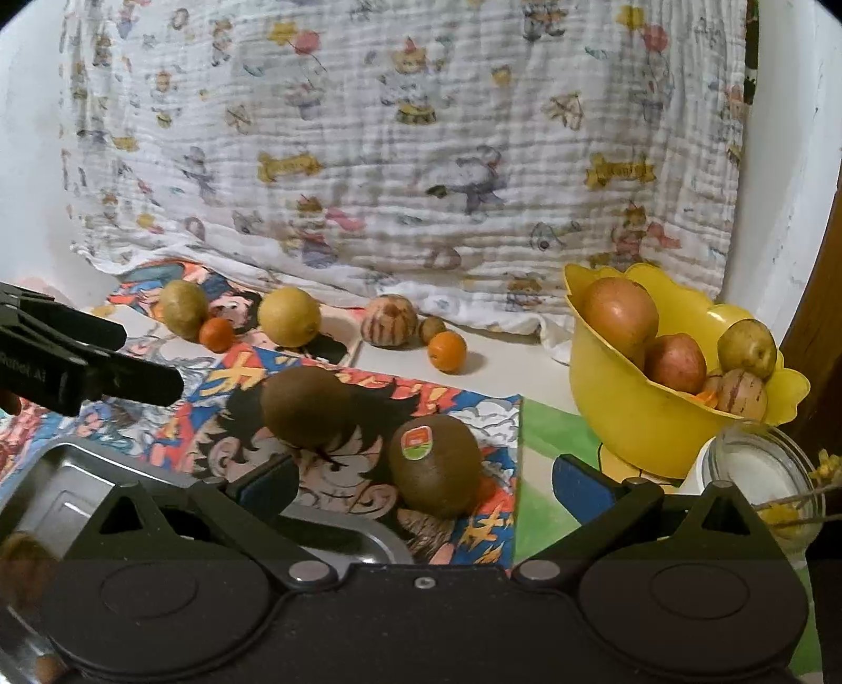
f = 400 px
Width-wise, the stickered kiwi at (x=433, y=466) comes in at 54 millimetres.
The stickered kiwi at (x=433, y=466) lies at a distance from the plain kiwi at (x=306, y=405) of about 92 millimetres.
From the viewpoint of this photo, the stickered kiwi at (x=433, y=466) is 213 millimetres away.
